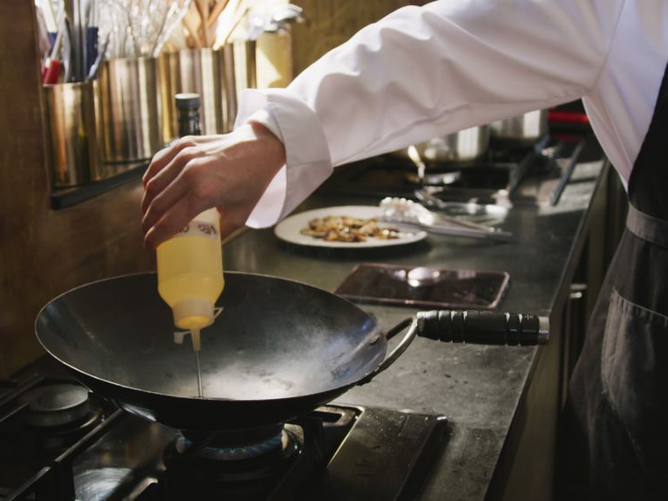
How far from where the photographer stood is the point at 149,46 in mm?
1578

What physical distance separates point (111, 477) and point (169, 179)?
310mm

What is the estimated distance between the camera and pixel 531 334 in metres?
1.01

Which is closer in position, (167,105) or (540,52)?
(540,52)

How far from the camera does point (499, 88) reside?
48.1 inches

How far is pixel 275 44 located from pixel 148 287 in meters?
1.12

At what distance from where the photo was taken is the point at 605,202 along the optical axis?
2744 millimetres

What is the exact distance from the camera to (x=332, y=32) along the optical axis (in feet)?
8.23

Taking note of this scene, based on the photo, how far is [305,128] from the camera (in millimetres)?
1093

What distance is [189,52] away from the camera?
1.69 meters

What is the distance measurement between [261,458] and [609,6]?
69 cm

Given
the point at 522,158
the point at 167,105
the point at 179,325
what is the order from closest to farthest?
the point at 179,325
the point at 167,105
the point at 522,158

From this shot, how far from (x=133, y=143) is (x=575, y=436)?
2.77 ft

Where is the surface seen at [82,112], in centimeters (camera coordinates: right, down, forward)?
(-36, -20, 138)

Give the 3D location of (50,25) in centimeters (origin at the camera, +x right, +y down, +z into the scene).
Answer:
(-44, -35, 148)

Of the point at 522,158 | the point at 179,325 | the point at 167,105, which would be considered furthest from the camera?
the point at 522,158

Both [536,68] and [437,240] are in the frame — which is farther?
[437,240]

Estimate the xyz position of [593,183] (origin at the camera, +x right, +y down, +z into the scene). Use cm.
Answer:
(66, -17, 237)

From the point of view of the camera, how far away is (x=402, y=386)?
121cm

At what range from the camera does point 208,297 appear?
3.21 feet

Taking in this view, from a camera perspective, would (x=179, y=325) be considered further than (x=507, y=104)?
No

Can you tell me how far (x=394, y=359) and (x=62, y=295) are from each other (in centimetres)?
37

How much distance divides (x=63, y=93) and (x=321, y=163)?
44cm
